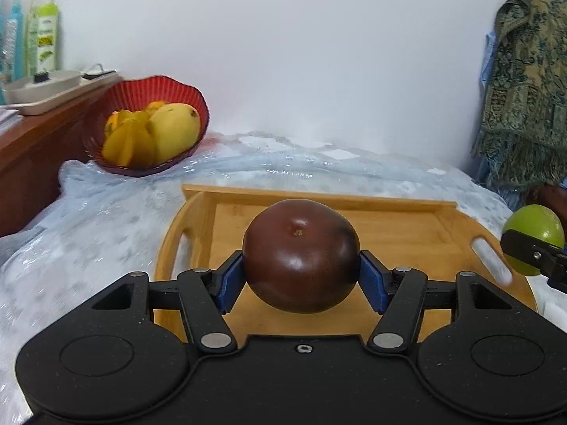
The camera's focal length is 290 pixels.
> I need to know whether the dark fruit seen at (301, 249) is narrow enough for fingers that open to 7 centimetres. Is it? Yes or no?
yes
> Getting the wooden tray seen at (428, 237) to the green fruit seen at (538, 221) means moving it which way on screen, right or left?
right
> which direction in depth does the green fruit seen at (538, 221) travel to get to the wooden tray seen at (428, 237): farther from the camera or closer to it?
farther
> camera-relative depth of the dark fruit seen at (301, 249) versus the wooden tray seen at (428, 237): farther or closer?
closer
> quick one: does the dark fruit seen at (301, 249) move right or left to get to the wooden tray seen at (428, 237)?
right
